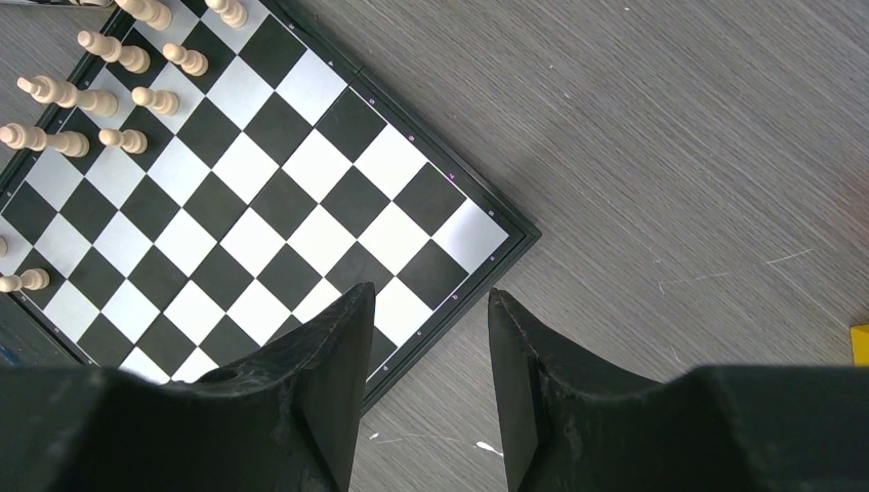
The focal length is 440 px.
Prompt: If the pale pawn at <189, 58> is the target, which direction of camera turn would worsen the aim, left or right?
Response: right

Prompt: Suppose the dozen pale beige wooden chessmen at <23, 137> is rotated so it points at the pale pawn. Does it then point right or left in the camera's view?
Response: right

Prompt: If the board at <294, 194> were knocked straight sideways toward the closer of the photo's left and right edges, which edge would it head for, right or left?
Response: left

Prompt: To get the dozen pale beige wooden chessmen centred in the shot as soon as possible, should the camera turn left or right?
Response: left

